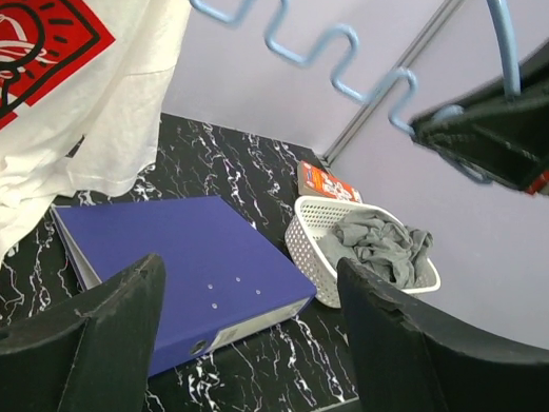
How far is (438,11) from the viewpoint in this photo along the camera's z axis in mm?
1077

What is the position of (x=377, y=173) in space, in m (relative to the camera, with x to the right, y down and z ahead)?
(0.297, -0.094, 1.198)

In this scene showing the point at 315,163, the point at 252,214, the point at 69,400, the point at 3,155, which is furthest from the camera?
the point at 315,163

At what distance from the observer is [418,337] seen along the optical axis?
7.8cm

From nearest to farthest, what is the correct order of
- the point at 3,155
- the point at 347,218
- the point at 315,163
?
the point at 3,155 < the point at 347,218 < the point at 315,163

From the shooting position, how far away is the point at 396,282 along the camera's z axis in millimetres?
797

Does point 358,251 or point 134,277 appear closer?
point 134,277

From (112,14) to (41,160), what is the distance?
0.238m

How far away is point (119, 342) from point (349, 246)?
2.618 feet

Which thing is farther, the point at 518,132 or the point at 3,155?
the point at 3,155

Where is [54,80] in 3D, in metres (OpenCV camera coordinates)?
(-0.251, -0.143, 0.456)

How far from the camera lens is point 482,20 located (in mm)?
1016

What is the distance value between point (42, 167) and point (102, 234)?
0.127 m

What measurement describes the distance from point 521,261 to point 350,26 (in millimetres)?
664

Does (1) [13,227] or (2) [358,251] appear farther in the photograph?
(2) [358,251]

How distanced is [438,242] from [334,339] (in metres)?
0.462

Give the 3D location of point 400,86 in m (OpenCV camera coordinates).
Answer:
(0.354, -0.334, 1.166)

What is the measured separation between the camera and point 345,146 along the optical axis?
1.291 metres

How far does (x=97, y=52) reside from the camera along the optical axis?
1.469 feet

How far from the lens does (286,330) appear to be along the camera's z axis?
673 mm

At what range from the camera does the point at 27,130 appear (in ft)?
1.639

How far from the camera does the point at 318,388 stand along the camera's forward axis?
2.050 ft

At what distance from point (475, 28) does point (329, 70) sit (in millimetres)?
366
